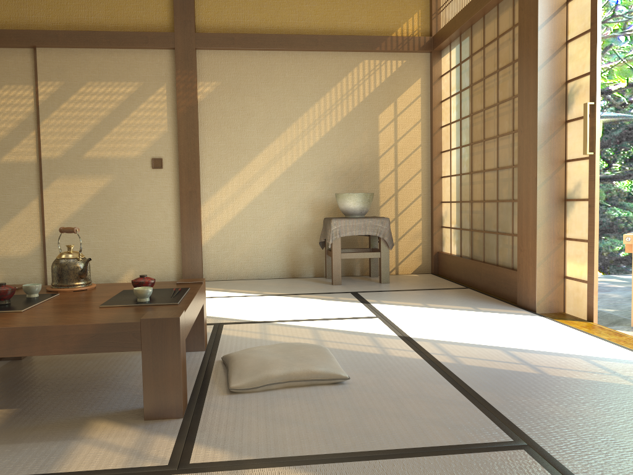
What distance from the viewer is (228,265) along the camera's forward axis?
541 cm

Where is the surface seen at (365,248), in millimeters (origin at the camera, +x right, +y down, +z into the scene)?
(481, 106, 5360)

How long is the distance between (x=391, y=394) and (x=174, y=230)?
3720 mm

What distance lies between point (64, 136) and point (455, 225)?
3.79 m

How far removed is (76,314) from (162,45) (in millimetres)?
3831

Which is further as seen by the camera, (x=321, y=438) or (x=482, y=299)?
(x=482, y=299)

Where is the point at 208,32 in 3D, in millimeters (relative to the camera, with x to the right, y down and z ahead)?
(-1034, -1965, 5257)

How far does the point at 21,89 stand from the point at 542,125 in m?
4.55

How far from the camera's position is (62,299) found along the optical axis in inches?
91.2

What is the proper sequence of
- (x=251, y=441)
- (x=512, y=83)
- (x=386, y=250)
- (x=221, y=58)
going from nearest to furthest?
(x=251, y=441), (x=512, y=83), (x=386, y=250), (x=221, y=58)

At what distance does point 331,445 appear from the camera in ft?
5.39

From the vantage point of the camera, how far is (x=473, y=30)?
15.3ft

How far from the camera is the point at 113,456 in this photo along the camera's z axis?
1600mm

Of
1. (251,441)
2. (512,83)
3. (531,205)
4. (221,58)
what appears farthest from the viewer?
(221,58)

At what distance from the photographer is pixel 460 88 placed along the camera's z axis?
4.97 meters

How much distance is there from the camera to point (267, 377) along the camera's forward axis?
2140mm

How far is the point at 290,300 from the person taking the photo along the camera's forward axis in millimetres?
4156

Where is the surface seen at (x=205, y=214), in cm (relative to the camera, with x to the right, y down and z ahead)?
(-108, -22, 536)

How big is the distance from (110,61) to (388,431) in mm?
4660

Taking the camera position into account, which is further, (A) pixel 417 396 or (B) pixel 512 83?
(B) pixel 512 83

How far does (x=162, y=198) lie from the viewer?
530 centimetres

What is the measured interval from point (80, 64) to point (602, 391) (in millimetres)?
5024

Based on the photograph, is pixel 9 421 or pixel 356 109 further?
pixel 356 109
